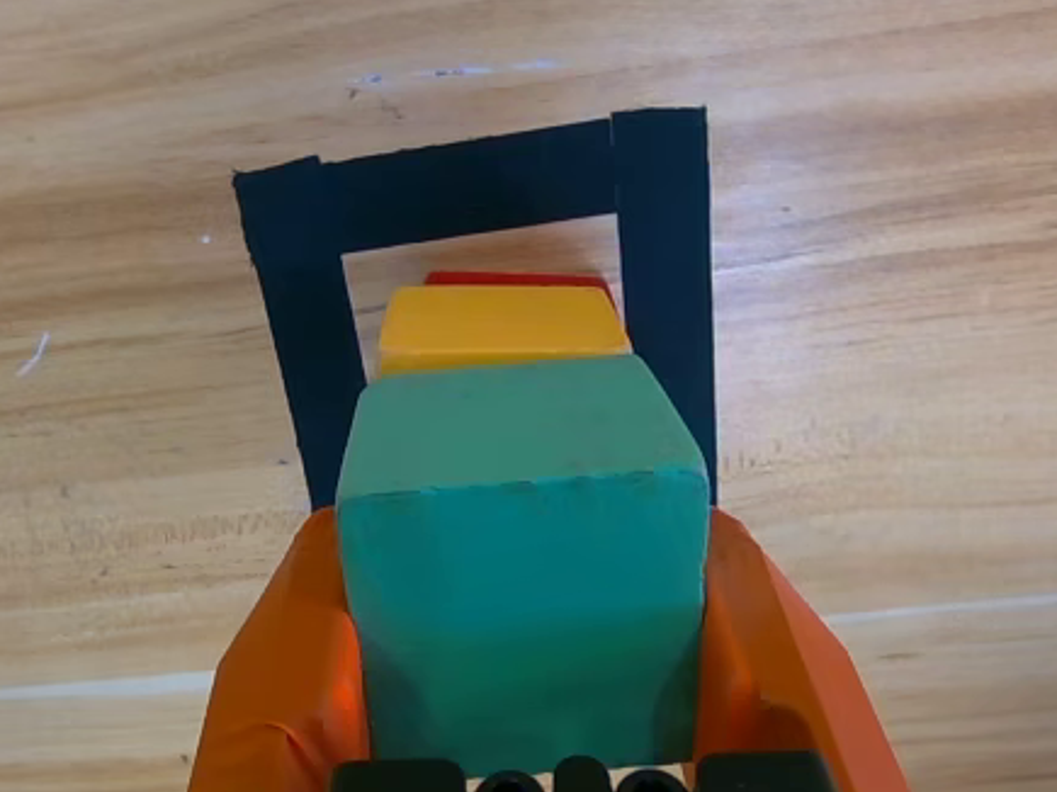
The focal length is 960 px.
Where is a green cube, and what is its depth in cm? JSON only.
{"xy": [523, 562], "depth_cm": 11.0}
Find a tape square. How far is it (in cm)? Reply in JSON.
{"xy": [300, 307], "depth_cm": 22.2}
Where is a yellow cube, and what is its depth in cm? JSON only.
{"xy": [501, 326], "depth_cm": 15.8}
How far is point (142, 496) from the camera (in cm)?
24.5
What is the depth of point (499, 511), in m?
0.107
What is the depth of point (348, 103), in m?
0.202
